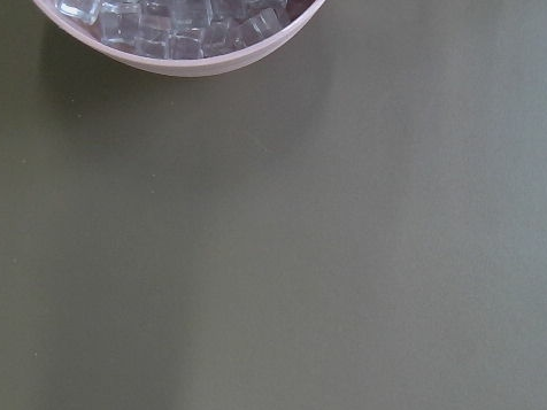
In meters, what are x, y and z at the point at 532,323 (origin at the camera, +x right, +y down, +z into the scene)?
(0.176, 0.081, 0.362)

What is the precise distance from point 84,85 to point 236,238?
150mm

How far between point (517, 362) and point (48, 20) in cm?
40.1

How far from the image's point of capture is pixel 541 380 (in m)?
0.358

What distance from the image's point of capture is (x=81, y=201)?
0.362 m

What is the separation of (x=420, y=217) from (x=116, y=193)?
0.209 meters

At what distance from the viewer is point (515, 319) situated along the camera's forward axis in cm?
36.2

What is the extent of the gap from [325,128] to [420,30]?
0.098 meters

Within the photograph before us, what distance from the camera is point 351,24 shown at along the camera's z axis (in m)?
0.379

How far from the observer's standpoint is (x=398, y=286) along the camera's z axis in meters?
0.362

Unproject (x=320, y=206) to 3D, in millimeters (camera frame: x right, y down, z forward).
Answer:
(32, 1, 366)

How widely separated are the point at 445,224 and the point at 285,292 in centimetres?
11.9

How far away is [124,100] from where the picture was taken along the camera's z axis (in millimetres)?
369

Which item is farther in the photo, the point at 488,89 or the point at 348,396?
the point at 488,89

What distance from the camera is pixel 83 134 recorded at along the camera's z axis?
14.41 inches

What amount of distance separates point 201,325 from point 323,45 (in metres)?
0.212

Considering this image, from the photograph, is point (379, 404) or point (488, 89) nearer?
point (379, 404)

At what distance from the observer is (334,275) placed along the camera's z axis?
0.362 metres

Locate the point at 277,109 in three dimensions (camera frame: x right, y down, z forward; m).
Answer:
(0.003, -0.067, 0.372)

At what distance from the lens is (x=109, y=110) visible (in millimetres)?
368
